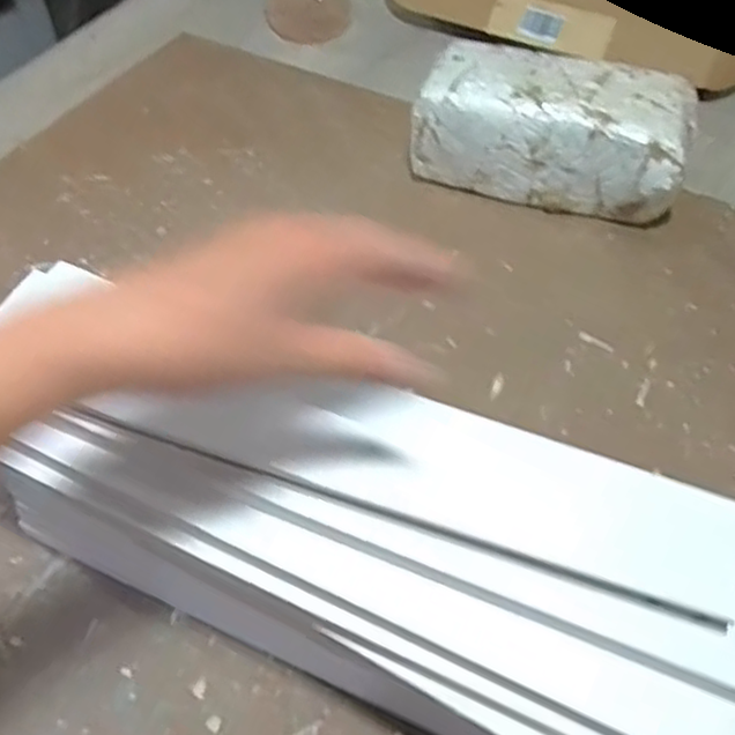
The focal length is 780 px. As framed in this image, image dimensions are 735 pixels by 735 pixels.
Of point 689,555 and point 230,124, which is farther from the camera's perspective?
point 230,124

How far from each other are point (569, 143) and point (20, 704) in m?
0.600

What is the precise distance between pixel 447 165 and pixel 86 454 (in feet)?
1.558

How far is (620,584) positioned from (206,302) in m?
0.211

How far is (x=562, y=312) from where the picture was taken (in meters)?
0.669

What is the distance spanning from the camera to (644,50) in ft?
2.825

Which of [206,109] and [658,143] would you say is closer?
[658,143]

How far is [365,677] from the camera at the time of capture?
47.0cm

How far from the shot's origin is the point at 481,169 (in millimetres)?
733

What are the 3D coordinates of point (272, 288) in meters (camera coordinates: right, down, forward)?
(-0.035, -0.029, 0.288)

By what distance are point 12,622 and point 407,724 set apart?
25.9 centimetres

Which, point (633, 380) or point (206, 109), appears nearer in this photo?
point (633, 380)

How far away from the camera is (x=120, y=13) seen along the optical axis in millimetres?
1010

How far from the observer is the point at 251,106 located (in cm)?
84.6

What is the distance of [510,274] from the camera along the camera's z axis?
700 millimetres

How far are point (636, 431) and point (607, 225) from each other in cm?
23.8

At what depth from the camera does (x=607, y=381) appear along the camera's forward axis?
2.033 ft

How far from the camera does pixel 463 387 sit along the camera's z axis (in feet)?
2.013

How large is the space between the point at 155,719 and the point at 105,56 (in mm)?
804

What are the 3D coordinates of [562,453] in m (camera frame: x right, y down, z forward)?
(0.094, 0.041, 0.373)

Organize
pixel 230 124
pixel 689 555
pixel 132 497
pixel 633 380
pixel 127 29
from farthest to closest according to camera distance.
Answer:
pixel 127 29 → pixel 230 124 → pixel 633 380 → pixel 132 497 → pixel 689 555

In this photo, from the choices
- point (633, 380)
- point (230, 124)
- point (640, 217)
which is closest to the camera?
point (633, 380)

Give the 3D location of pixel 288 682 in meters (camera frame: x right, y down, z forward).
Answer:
(-0.048, 0.192, 0.472)
